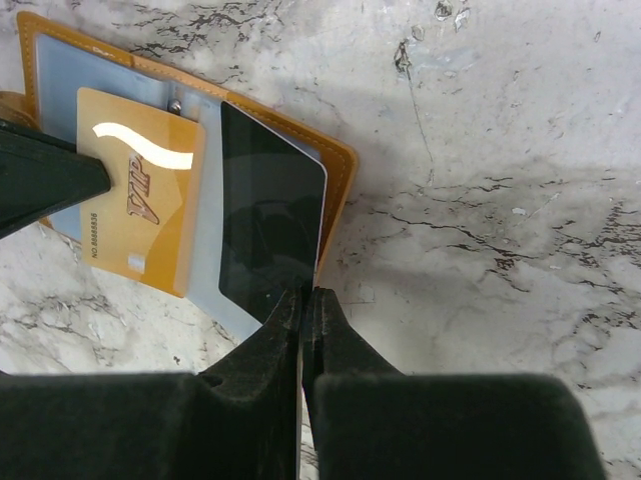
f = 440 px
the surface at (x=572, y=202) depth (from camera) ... 0.123 meters
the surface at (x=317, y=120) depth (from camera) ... 0.152 meters
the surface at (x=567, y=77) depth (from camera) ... 0.113 meters
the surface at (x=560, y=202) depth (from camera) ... 0.124 meters
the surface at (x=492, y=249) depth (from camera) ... 0.139 meters
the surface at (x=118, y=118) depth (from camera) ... 0.174 meters
